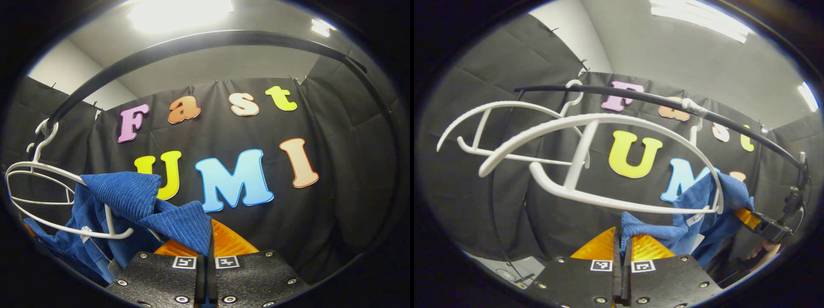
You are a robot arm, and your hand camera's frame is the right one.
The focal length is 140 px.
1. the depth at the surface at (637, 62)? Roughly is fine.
218 cm
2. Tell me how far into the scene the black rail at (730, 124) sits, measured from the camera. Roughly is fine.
18 cm
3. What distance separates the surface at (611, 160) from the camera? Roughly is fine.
88 cm
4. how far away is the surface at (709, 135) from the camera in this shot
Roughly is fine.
85 cm
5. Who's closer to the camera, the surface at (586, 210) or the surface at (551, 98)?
the surface at (586, 210)
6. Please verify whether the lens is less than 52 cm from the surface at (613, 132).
nope
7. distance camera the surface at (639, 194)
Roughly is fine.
79 cm
